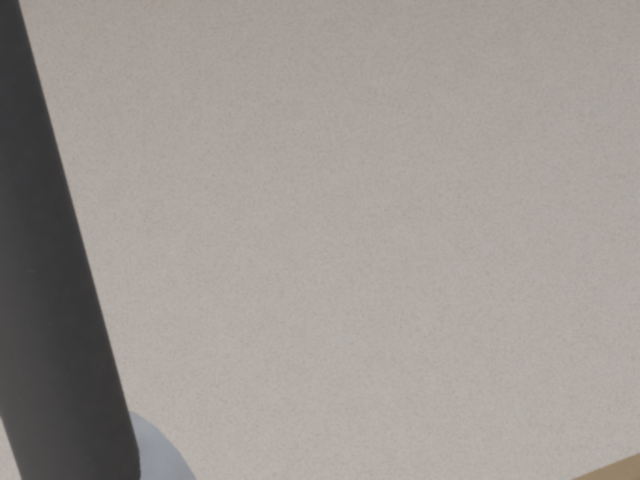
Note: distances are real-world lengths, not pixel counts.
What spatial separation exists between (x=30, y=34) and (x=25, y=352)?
2.434 meters

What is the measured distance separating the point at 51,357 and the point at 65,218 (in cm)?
5.4

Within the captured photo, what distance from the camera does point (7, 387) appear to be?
0.618 metres

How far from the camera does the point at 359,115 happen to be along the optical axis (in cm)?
269.9

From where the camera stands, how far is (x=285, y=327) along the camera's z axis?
7.648ft

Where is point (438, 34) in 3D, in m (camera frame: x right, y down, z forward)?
(0.200, -0.347, 2.859)

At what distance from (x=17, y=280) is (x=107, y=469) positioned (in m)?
0.100

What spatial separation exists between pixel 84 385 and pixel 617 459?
1.556m

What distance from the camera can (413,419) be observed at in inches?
85.68

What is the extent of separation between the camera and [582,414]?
84.95 inches

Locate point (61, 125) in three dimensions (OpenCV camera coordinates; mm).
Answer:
(-420, -186, 2749)

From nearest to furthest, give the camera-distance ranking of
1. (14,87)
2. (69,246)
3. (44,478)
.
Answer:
1. (14,87)
2. (69,246)
3. (44,478)

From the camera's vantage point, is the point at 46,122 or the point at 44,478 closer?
the point at 46,122

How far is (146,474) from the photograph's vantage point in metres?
0.671

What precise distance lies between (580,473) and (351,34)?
1.057 meters

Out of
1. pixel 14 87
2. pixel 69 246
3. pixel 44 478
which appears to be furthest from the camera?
pixel 44 478

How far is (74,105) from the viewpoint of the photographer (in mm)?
2789

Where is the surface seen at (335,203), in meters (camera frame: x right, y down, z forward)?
(0.023, -0.055, 2.532)

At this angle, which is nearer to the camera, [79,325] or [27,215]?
[27,215]

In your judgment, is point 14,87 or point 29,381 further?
point 29,381

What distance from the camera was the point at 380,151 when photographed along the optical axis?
103.19 inches

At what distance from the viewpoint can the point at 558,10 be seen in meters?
2.884

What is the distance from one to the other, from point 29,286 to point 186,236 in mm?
1917
